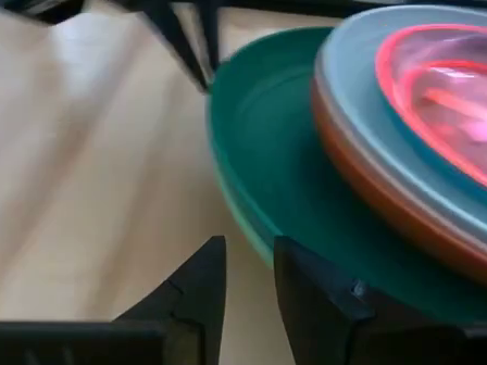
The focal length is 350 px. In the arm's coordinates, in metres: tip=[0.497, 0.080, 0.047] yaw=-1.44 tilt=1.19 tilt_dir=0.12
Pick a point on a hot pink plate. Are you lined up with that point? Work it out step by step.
Hot pink plate: pixel (474, 100)
Going straight down, the gripper lands at: (238, 324)
Error right in the image ≈ 0.118 m
Error up in the image ≈ 0.088 m
Image right, in the arm's axes = (cos(yaw), sin(yaw)) = (cos(-1.44), sin(-1.44)) = (0.130, -0.991)
Image up, in the arm's axes = (-sin(yaw), cos(yaw)) = (0.991, 0.130)
Move = error right × image right + error up × image up = 0.118 × (0.130, -0.991) + 0.088 × (0.991, 0.130) = (0.103, -0.105) m
Target = tip + move = (0.497, 0.080) + (0.103, -0.105) = (0.600, -0.025) m
Length of the move = √(0.103² + (-0.105)²) = 0.147 m
Lined up (within 0.02 m)? 0.147 ≥ 0.02, so no
